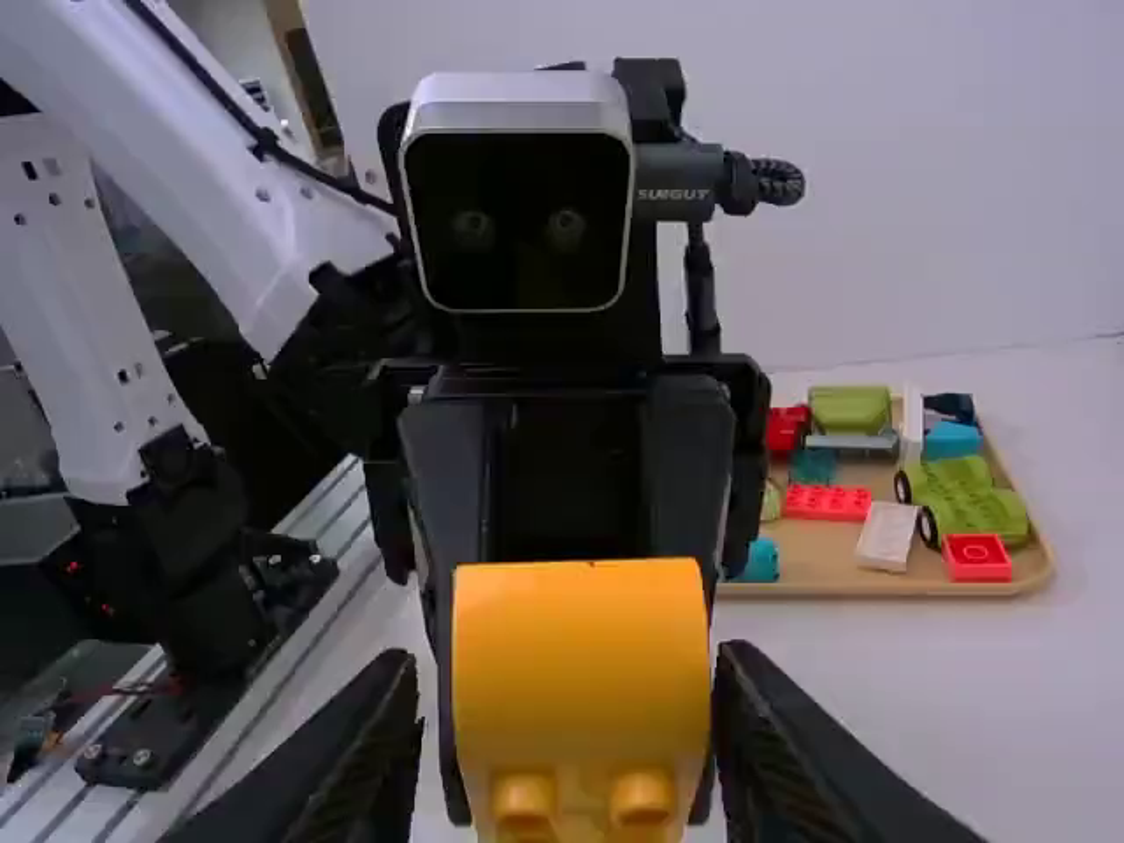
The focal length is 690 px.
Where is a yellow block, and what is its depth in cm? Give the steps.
Pixel: (580, 657)
Endpoints: (453, 700), (708, 700)
Span in pixels = 708 - 453 = 255 px
Actual span ≈ 3.1 cm
Depth = focal length × actual span / span in pixels = 690 × 3.1 / 255 = 8.4 cm
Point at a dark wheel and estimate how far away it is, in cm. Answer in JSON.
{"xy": [903, 490], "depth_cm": 51.3}
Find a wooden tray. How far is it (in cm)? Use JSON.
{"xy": [817, 548], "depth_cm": 49.8}
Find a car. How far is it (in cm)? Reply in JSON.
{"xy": [958, 496], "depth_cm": 48.1}
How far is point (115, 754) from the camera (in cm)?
42.1
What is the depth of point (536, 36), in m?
0.686
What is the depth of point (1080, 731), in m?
0.339
